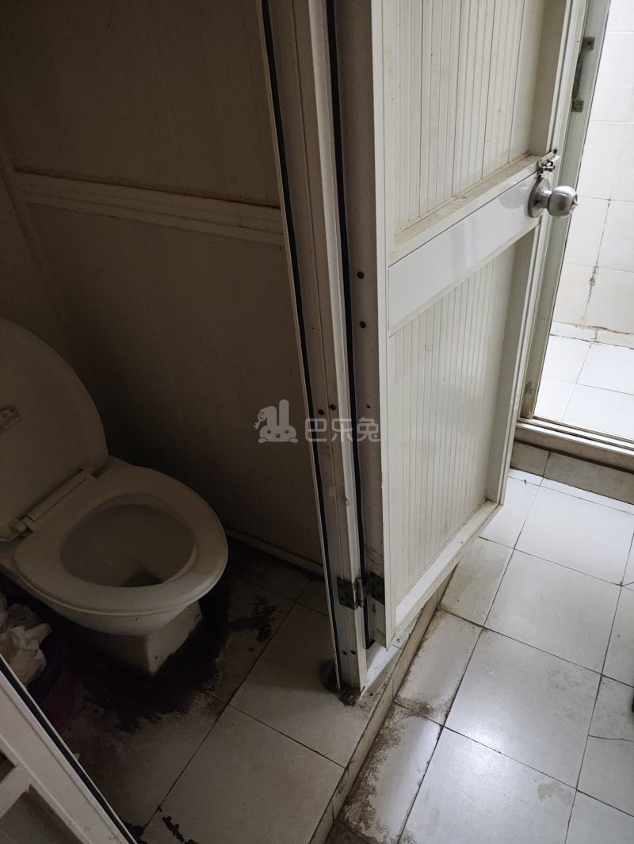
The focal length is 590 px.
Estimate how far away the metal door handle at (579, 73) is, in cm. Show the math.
Endpoints: (588, 36), (574, 112)
Actual size ≈ 18.1 cm
Size in the image = √((588 − 574)² + (112 − 36)²) = 77 px
Depth = focal length × actual size ÷ size in the image = 590 × 18.1 ÷ 77 = 138.7 cm
